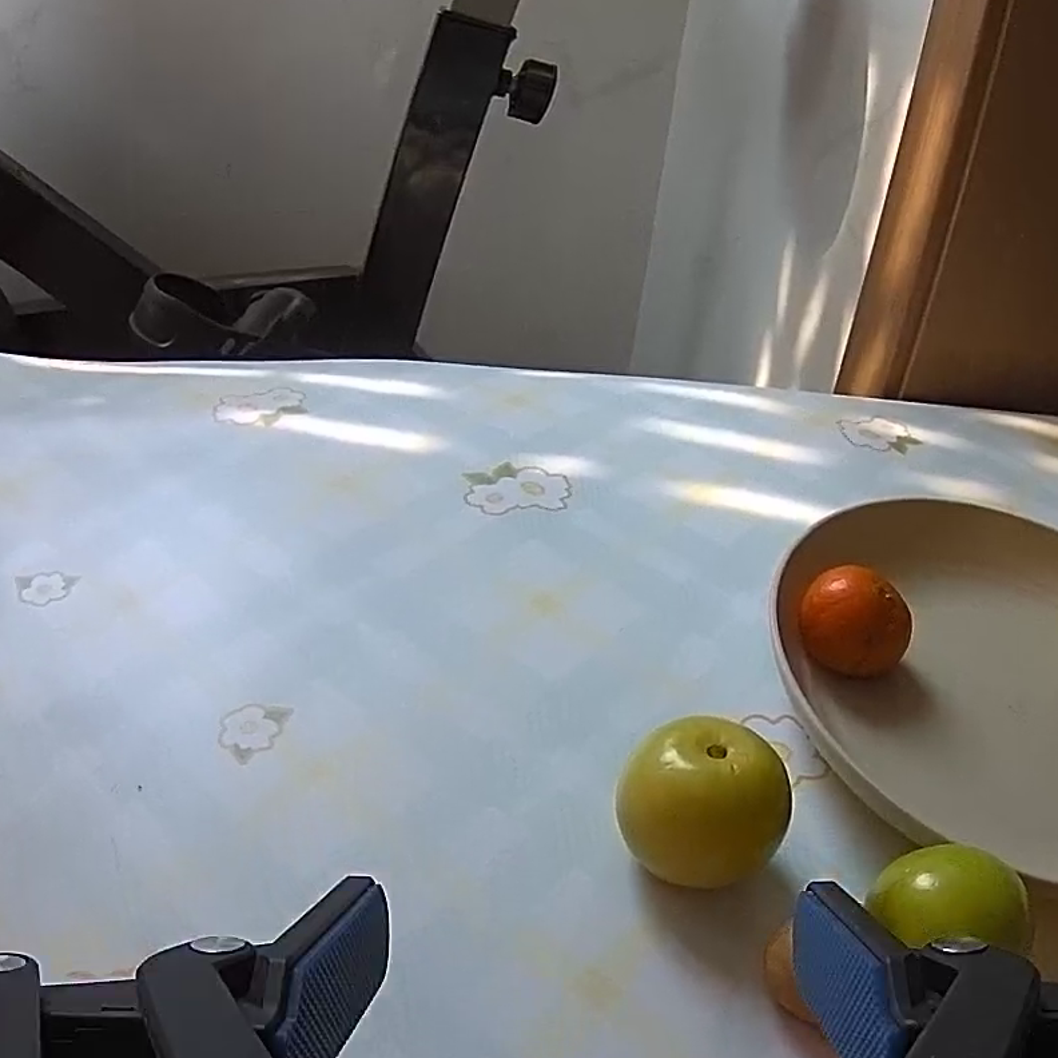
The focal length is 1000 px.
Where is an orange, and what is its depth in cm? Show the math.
Pixel: (855, 617)
Edges: (798, 621), (911, 621)
Size in pixels = 911 - 798 = 113 px
Actual size: about 4.0 cm
Distance = focal length * actual size / size in pixels = 1000 * 4.0 / 113 = 35.4 cm
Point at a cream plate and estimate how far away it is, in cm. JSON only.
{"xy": [995, 744], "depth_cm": 33.1}
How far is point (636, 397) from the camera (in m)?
0.49
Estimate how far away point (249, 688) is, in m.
0.31
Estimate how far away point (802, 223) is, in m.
0.69
